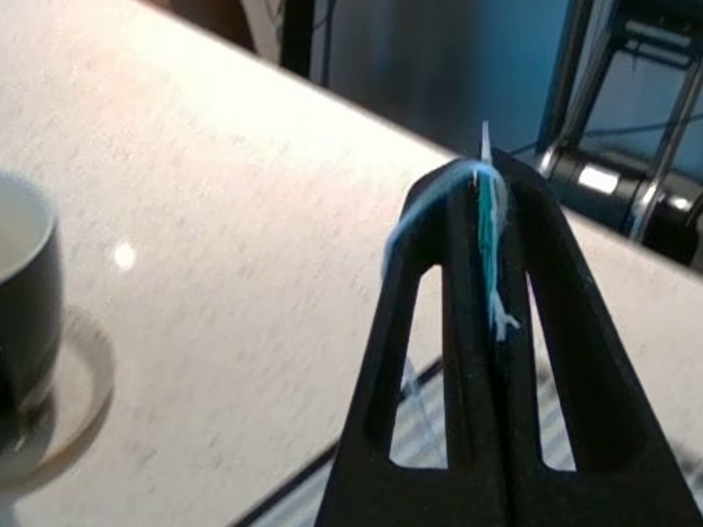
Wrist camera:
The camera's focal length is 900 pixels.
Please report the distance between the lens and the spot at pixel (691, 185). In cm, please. Around 163.0 centimetres.
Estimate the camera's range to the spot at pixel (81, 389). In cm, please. Around 41.4 centimetres.
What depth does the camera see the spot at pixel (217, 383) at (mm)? Around 423 millimetres.
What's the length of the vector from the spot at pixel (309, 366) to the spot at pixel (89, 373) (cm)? Around 10.1 centimetres.
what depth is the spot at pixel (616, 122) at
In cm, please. Around 155.5 centimetres.
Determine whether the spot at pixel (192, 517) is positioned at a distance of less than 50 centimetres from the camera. Yes.
